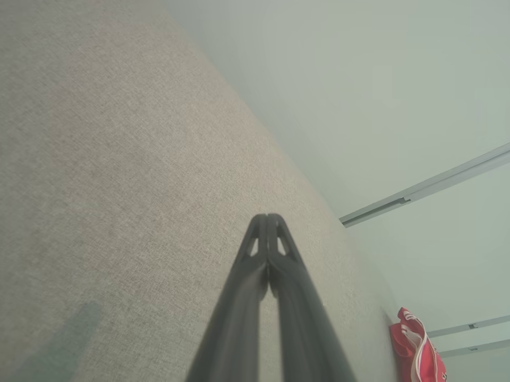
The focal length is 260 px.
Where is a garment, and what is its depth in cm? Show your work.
Position in the image: (418, 347)
Opposite edges: (394, 352), (431, 342)
Span in the image = sqrt((431 - 394)^2 + (352 - 342)^2) = 38 px
True span: about 7.0 cm
Depth = focal length * true span / span in the image = 260 * 7.0 / 38 = 47.9 cm
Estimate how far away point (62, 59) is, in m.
0.19
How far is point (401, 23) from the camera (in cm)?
60.2
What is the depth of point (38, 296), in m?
0.13
